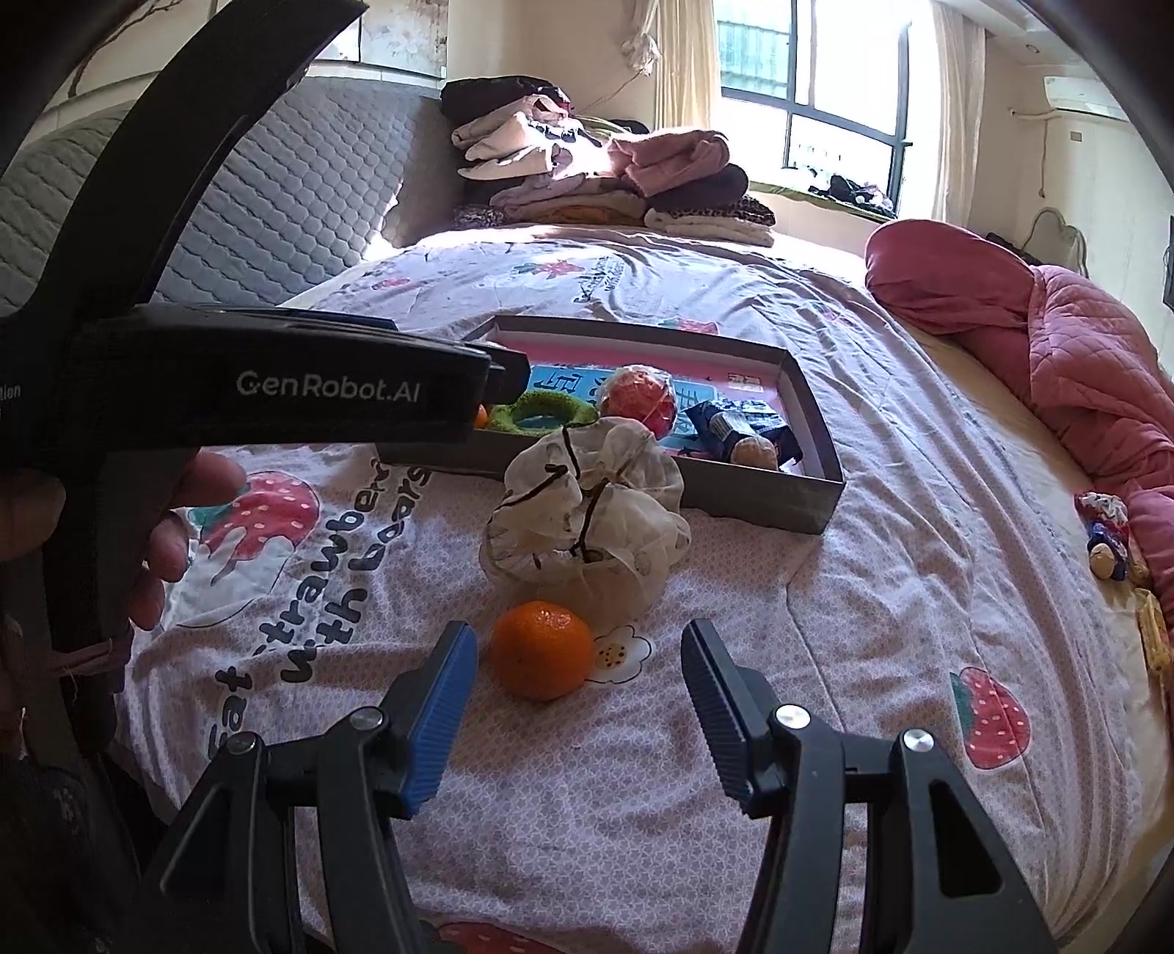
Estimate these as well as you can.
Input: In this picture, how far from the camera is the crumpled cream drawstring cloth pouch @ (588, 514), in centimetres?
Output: 17.7 centimetres.
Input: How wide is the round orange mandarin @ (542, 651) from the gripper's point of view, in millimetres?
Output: 42 millimetres.
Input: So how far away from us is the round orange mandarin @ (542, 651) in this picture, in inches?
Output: 6.4 inches.
